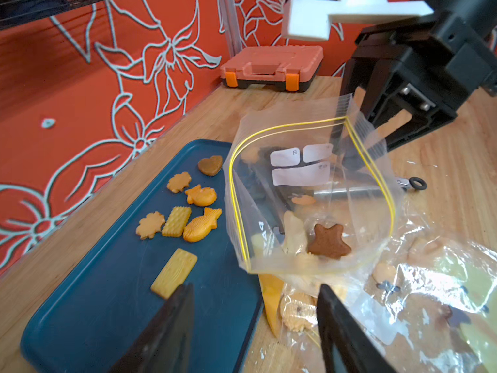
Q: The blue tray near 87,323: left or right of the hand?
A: Left.
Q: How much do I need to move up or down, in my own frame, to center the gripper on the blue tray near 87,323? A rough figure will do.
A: 18 cm down.
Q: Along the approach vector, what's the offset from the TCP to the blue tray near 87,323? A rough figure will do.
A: Approx. 10 cm.
